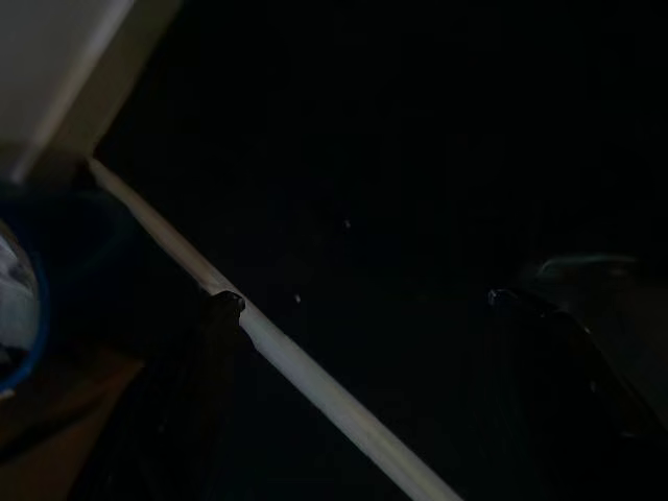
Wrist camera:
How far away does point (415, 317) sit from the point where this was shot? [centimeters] Approx. 61.2 cm.
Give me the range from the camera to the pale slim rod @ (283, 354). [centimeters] Approx. 67.0 cm.
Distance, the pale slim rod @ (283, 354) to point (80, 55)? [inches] Approx. 21.3 in.
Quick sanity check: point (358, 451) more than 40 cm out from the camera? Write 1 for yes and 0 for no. 1
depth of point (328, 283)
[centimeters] Approx. 65.2 cm.
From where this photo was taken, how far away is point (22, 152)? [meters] Approx. 0.644 m.
